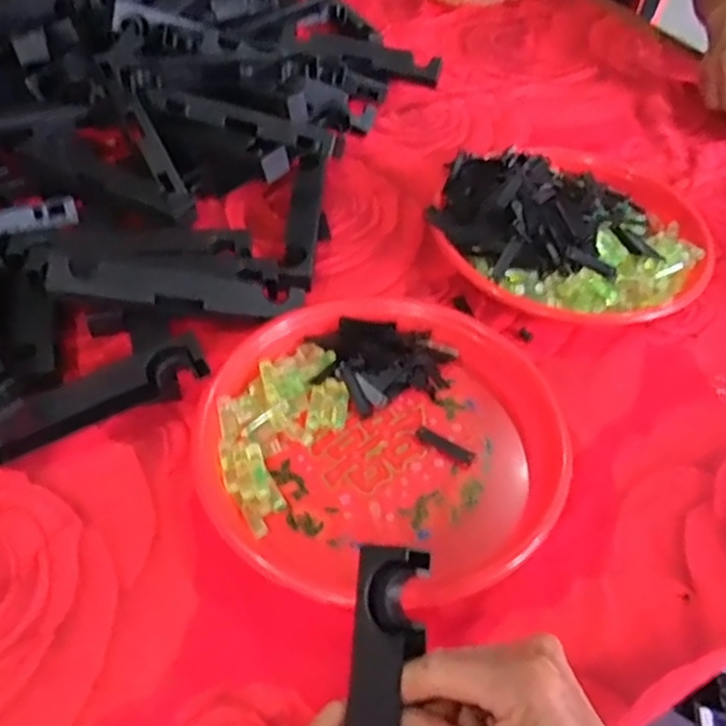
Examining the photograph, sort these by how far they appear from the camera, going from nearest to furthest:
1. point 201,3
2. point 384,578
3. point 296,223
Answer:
point 384,578 → point 296,223 → point 201,3

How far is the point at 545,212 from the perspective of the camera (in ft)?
1.93

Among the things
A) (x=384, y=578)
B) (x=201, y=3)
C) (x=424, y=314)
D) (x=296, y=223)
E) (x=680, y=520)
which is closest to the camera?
(x=384, y=578)

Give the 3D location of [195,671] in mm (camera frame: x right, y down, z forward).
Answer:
(-97, 179, 397)

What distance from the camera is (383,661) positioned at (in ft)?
1.08

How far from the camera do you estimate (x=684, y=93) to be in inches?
33.06

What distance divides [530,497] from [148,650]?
0.861ft

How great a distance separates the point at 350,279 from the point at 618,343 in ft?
0.79

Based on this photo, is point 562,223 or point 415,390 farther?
point 562,223

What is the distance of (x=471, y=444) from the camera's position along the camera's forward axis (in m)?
0.50

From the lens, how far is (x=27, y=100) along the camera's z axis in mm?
741

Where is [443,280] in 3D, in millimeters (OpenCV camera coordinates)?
(74, -75, 626)

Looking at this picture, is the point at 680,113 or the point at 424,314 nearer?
the point at 424,314

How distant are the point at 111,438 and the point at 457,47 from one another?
0.70m

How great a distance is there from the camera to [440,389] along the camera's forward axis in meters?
0.53

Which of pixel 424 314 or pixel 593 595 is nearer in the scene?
pixel 593 595

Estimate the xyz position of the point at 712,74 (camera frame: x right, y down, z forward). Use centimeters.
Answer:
(40.2, -33.2, 78.9)

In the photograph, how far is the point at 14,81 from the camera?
72.7 centimetres

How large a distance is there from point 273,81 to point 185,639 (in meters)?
0.54

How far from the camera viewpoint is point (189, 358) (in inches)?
19.14

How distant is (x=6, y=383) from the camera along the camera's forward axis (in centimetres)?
47.3

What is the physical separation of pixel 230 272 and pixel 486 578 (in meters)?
0.31

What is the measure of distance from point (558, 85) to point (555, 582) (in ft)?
2.16
